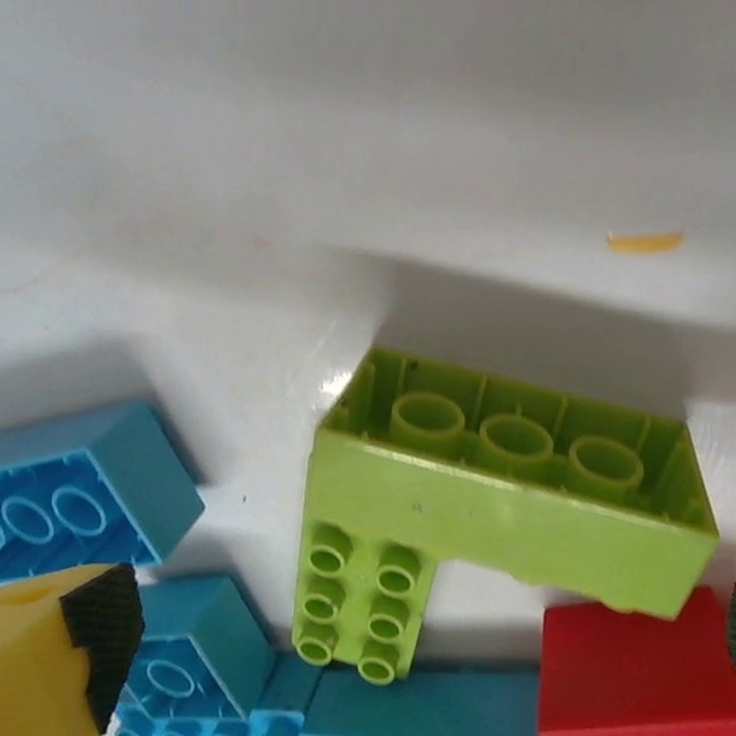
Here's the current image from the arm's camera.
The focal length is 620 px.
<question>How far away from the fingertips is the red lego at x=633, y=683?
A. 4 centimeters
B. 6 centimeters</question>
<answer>B</answer>
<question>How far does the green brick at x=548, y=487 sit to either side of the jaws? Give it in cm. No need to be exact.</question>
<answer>2 centimeters to the right</answer>
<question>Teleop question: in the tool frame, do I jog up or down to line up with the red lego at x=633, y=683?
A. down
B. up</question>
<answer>A</answer>
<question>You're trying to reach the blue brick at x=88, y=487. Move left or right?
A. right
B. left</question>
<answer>B</answer>
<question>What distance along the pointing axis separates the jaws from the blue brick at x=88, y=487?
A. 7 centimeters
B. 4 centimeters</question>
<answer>B</answer>
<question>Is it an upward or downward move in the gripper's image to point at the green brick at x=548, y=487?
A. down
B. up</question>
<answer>B</answer>
